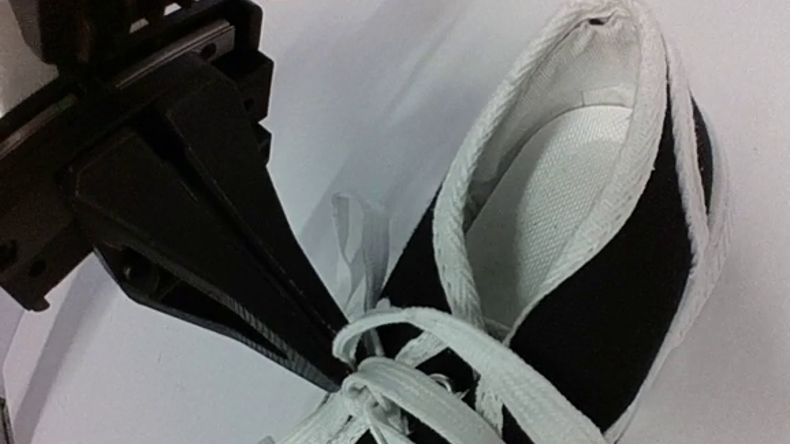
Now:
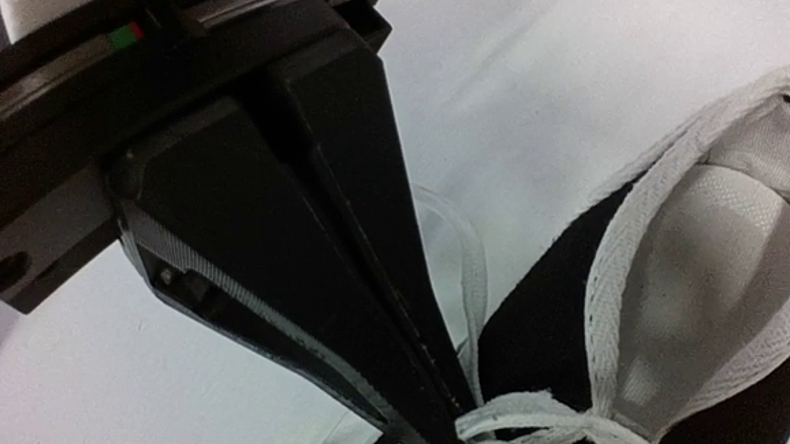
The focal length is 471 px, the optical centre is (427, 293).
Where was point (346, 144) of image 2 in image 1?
[229, 148]
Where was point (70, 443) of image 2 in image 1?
out of view
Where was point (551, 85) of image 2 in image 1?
[470, 78]
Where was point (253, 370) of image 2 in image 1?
[249, 373]
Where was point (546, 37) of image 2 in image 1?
[463, 38]
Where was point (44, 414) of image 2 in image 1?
out of view
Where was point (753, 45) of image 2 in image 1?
out of view
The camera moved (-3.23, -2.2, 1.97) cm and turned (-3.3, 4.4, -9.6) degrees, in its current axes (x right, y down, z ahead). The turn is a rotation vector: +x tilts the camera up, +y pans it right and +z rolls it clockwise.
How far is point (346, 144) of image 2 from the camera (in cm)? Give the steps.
Same point in image 1: (229, 148)
Lens distortion: too large to triangulate
Depth by eye ≈ 7.0 cm
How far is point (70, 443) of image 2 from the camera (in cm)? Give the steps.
Same point in image 1: out of view, so can't triangulate
Depth by eye ≈ 21.0 cm
